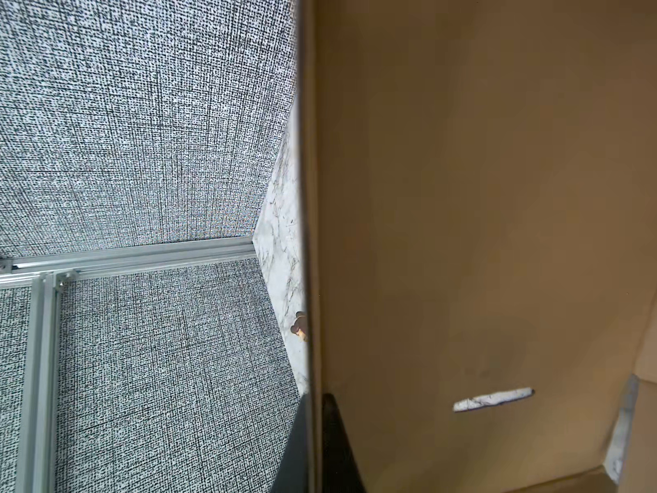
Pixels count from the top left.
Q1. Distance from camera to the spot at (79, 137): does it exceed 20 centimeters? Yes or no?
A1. yes

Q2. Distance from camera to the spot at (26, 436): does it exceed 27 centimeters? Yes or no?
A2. yes

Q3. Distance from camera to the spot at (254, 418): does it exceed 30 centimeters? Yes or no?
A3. yes

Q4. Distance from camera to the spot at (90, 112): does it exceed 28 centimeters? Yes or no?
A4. yes

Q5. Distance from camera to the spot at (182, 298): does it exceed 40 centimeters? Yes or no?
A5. yes

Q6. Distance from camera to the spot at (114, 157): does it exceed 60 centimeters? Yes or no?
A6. no

